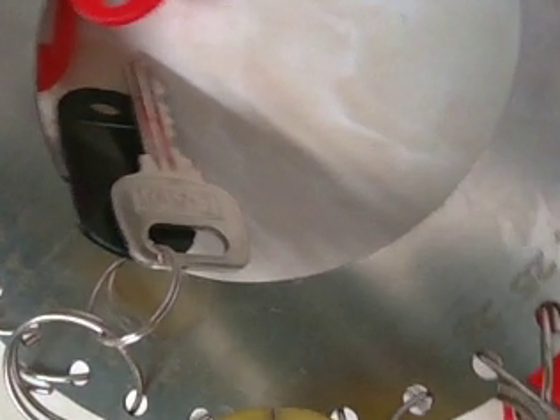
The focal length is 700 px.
camera-to-spot at (406, 222) distance (m):
0.14
the spot at (282, 117) vs the spot at (534, 346) depth delta (m):
0.04
depth reading for the spot at (291, 312) (m):
0.11
the spot at (126, 178) distance to camera (m):
0.12
the spot at (137, 284) z-depth (m):
0.12
camera-to-spot at (85, 208) distance (m):
0.12
